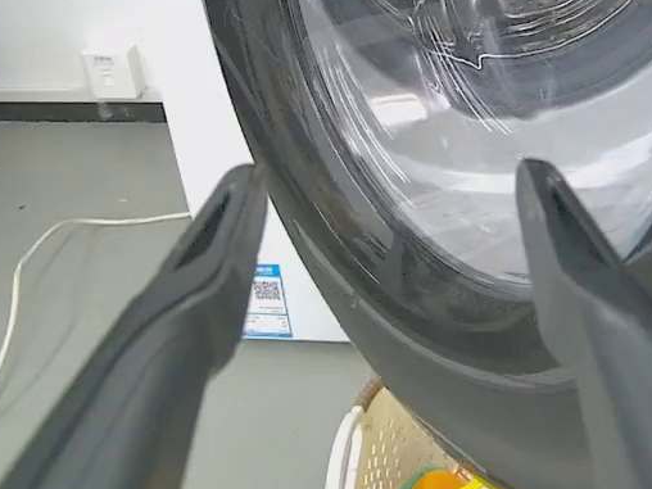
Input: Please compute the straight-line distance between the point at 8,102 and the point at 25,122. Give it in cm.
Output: 5.3 cm
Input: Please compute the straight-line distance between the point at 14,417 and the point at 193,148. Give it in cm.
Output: 38.2 cm
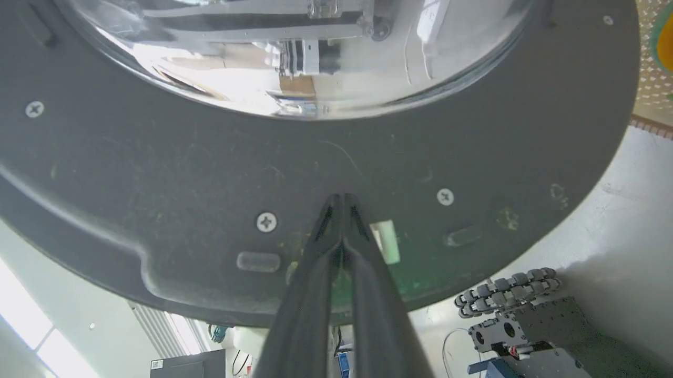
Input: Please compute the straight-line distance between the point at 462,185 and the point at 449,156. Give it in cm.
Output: 1.9 cm
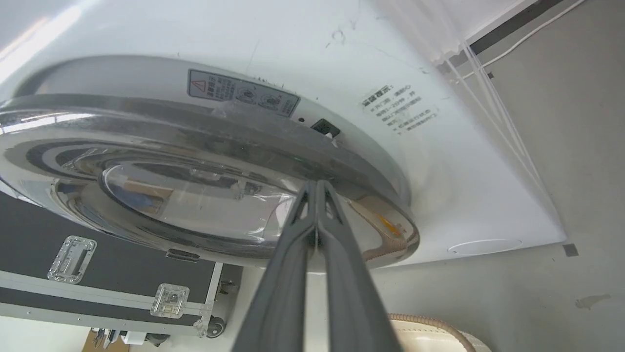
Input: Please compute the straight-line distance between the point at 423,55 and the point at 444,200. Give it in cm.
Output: 17.8 cm
